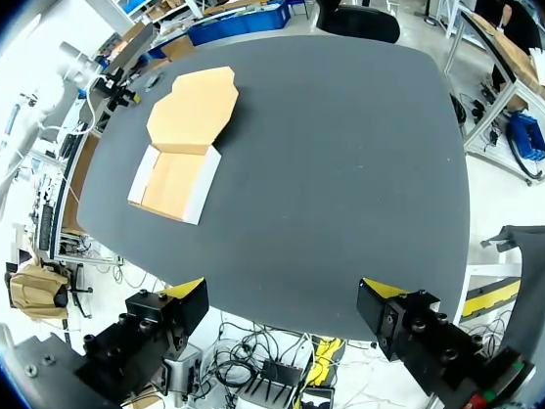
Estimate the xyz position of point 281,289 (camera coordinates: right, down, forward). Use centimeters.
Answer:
(1.2, 12.8, 29.3)

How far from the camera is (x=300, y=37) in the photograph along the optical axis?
444mm

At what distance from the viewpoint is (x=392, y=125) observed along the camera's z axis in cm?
30.9

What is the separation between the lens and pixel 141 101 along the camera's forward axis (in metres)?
0.58

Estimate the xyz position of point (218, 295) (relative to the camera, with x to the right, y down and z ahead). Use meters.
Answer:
(-0.093, 0.154, 0.317)

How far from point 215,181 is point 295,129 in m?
0.17

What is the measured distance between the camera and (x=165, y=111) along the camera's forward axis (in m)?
0.41

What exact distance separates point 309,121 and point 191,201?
25.5 centimetres

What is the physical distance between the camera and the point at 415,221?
0.857ft

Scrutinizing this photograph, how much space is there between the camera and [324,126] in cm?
34.5

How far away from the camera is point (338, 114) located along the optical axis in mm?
344

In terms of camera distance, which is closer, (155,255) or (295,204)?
(295,204)

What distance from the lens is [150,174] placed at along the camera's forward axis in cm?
43.9

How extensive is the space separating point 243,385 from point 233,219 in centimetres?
106.4

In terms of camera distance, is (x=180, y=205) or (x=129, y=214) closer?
(x=180, y=205)

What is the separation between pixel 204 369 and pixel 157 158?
43.96 inches

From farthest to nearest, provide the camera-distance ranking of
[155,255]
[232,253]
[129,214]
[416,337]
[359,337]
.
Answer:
[129,214], [155,255], [232,253], [359,337], [416,337]

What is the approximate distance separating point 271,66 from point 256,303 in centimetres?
51.8

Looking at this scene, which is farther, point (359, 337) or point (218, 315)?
point (218, 315)

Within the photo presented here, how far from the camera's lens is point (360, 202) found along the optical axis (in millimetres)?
294

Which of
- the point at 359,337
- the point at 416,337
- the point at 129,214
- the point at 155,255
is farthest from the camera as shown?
the point at 129,214

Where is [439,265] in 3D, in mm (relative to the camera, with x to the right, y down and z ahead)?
(258, 93, 231)

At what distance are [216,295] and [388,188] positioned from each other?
1.096ft
